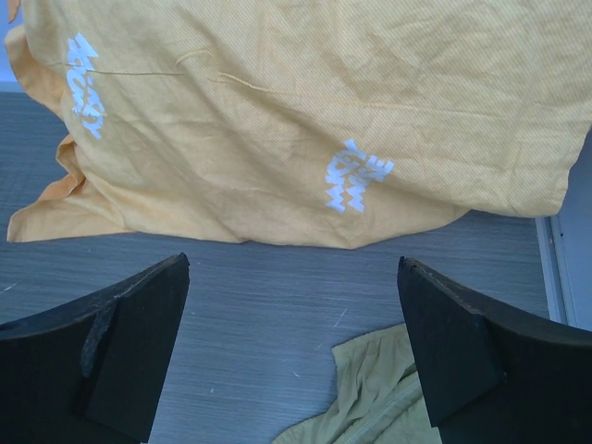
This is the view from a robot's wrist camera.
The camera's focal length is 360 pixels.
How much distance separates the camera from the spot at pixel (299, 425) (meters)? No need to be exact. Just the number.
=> 0.38
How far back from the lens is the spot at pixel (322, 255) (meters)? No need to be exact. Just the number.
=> 0.46
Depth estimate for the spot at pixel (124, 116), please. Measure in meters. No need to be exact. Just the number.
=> 0.38
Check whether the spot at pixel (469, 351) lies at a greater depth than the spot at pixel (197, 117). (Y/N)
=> N.
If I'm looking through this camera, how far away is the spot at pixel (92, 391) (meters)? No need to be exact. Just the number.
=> 0.08
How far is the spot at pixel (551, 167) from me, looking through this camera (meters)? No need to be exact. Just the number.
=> 0.33
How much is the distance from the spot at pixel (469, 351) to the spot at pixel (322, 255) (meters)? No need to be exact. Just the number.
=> 0.37
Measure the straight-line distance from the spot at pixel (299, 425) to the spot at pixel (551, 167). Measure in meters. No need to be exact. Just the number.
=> 0.35
